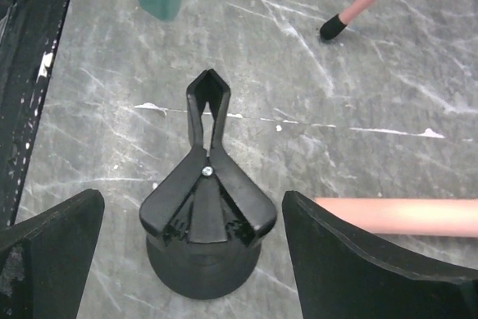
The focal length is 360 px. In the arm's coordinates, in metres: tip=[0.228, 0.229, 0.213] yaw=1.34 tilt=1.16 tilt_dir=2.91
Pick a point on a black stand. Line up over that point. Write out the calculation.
Black stand: pixel (207, 212)
Where the gripper would land: (189, 200)
Offset right in the image ≈ 0.007 m
Offset up in the image ≈ -0.007 m
Image right, in the arm's axes = (cos(yaw), sin(yaw)) = (cos(1.34), sin(1.34)) = (0.229, 0.973)
Image up, in the arm's axes = (-sin(yaw), cos(yaw)) = (-0.973, 0.229)
Move = offset right × image right + offset up × image up = 0.007 × (0.229, 0.973) + (-0.007) × (-0.973, 0.229) = (0.008, 0.005) m
New position = tip + move = (0.228, 0.229) + (0.008, 0.005) = (0.236, 0.234) m
Length of the move = √(0.008² + 0.005²) = 0.009 m
Lined up before moving (within 0.02 m)? 0.009 < 0.02, so yes
